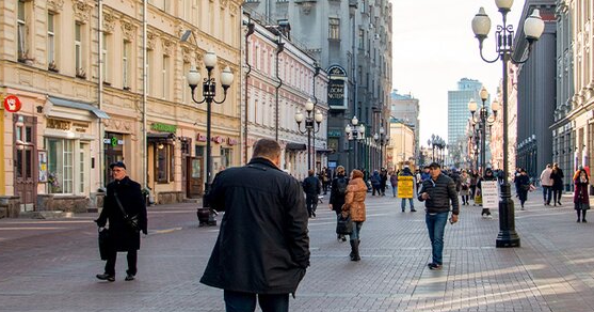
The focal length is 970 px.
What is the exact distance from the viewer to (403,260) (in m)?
16.8

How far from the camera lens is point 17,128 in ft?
98.4

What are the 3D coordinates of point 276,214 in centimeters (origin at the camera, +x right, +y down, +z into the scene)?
(-13, 38, 632)

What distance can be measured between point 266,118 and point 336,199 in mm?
41695

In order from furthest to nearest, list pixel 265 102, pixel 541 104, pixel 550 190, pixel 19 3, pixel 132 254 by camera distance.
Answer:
pixel 541 104 > pixel 265 102 > pixel 550 190 > pixel 19 3 > pixel 132 254

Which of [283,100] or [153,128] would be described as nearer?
[153,128]

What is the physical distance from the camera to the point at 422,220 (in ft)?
99.1

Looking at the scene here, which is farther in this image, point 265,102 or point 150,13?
point 265,102

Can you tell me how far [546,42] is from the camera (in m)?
75.9

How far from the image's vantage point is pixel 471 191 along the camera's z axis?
5008 cm

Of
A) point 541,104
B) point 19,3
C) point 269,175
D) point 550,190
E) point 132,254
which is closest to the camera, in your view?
point 269,175

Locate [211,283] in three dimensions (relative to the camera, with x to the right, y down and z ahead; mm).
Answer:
(-555, 828, 6255)

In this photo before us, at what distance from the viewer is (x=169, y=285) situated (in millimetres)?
13052

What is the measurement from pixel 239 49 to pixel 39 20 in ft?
83.8

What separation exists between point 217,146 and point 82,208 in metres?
19.2

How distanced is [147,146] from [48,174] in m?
10.0

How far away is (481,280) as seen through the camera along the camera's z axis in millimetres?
13567

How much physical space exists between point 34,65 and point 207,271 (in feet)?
85.8

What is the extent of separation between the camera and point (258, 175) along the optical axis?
251 inches

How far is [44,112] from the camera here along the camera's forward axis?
3175 cm

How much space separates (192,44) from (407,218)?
19.8m

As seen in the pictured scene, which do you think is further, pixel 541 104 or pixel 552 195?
pixel 541 104

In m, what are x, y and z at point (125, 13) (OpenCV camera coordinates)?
(-6.97, -5.77, 39.22)
